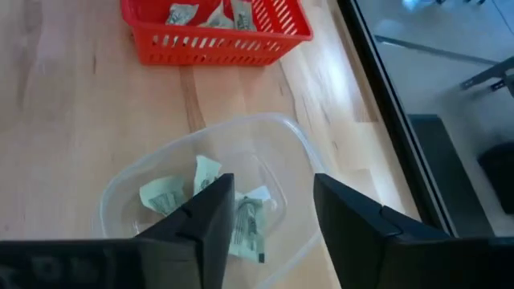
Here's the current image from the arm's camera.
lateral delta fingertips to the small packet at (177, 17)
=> left: 7.8 centimetres
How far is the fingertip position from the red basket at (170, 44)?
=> approximately 14.1 centimetres
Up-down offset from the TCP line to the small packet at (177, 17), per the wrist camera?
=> up: 7.8 centimetres
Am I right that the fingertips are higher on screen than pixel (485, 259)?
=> yes
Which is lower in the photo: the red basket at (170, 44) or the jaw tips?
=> the jaw tips
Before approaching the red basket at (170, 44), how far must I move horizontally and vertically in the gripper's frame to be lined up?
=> left: 7.2 centimetres and up: 5.6 centimetres
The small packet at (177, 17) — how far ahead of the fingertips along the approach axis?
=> approximately 15.5 centimetres
